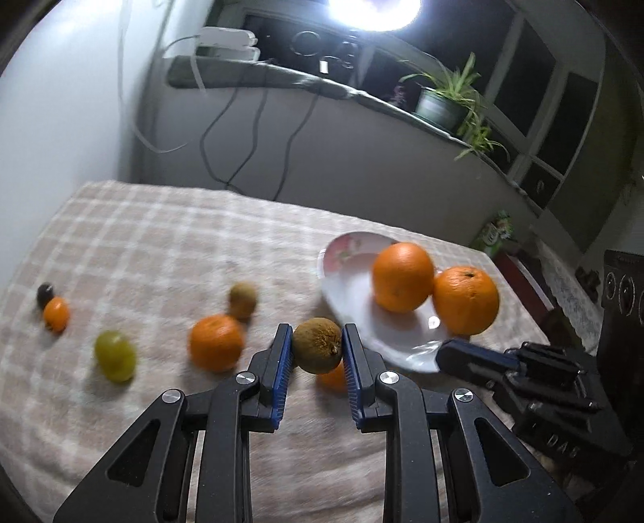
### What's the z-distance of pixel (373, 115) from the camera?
0.506 m

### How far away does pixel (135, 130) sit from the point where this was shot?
0.378 m

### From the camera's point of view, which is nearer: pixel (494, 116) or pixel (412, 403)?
pixel (412, 403)

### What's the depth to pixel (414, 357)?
0.190 m

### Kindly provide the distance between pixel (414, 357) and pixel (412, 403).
0.140 m

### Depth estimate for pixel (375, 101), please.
0.480 m

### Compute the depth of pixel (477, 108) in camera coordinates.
0.482 m

